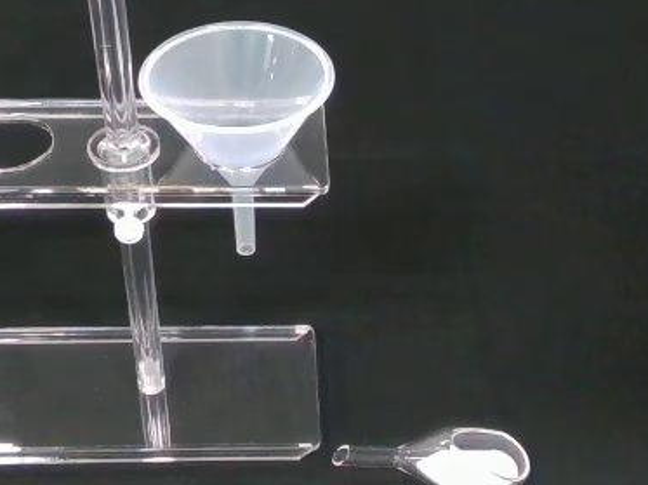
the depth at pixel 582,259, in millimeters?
It's 738 mm away.

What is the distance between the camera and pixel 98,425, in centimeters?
Depth: 61.4 cm.

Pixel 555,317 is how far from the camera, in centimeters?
About 69.5 cm from the camera.

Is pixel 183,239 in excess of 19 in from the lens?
yes

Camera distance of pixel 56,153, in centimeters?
It's about 50.6 cm away.

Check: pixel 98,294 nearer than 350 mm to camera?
no

